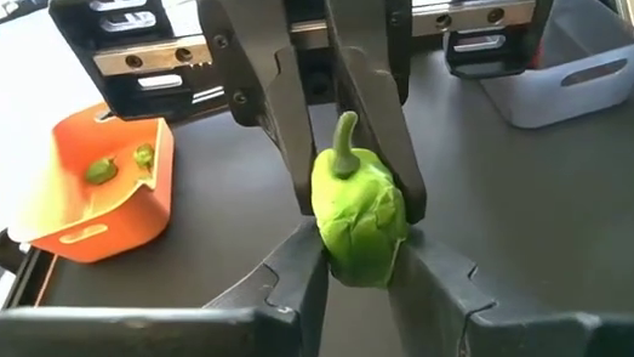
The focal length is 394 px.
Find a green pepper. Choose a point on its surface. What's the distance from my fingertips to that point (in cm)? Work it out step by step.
Where the fingertips would meet: pixel (361, 231), depth ≈ 11.0 cm
Green pepper: pixel (356, 209), depth ≈ 8.3 cm
Forward = object depth - fingertip depth = 8.3 - 11.0 = -2.7 cm
Right of the fingertips ≈ -0.3 cm
Down from the fingertips ≈ -0.9 cm
Straight-line distance = sqrt(forward^2 + right^2 + down^2) = sqrt((-2.7)^2 + (-0.3)^2 + (-0.9)^2) = 2.9 cm
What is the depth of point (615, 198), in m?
0.326
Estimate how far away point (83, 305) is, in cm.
40.2
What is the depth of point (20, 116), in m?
2.654
